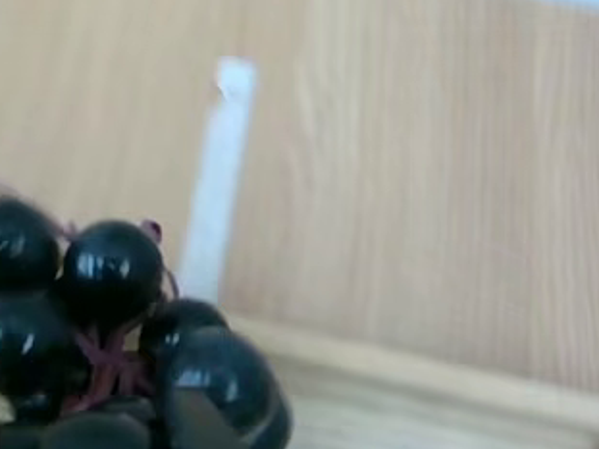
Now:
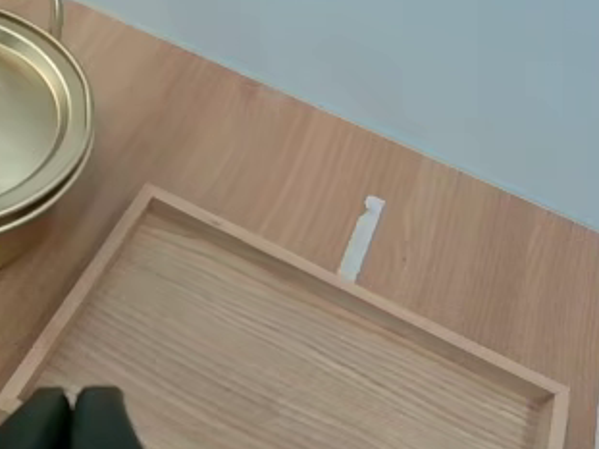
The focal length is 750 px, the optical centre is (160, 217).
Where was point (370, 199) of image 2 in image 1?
[227, 69]
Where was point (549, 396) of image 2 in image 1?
out of view
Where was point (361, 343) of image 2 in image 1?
hidden
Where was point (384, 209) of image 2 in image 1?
[256, 83]
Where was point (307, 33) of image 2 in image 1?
out of view
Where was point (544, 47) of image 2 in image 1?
out of view
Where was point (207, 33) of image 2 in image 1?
out of view
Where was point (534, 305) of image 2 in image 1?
[563, 212]
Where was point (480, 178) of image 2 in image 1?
out of view
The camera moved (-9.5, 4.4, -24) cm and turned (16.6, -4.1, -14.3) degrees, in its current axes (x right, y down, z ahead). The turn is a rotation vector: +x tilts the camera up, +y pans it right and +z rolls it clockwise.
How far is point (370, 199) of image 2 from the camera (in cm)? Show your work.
In image 1: (227, 69)
Lens distortion: small
Corrected for the turn = (227, 69) rotated by (-16.6, 4.1, 14.3) degrees = (288, 314)
Shift in y = 314 - 199 = 115 px
Pixels from centre = 314 - 217 = 97 px
Depth = (focal length · move down - pixels from centre · move ahead) / shift = (750 · 4.4 - 97 · (-24)) / 115 = (3300 - (-2328)) / 115 = 5628 / 115 = 48.9 cm
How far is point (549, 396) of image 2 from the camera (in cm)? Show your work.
In image 1: out of view, so can't triangulate
Depth ≈ 39.5 cm
